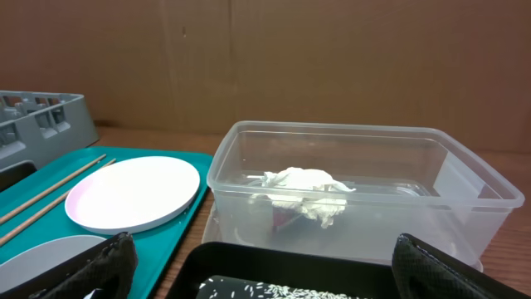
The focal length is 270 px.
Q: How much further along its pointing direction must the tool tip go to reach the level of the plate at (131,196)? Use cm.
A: 26.9 cm from the fingertips.
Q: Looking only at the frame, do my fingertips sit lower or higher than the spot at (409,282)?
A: In the frame, the fingertips appear higher than the spot at (409,282).
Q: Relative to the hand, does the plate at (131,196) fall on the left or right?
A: Hmm, left.
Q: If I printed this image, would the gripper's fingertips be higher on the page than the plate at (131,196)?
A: No.
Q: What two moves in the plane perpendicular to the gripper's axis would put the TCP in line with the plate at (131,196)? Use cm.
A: The gripper should go 20.3 cm to the left and 16.6 cm down.
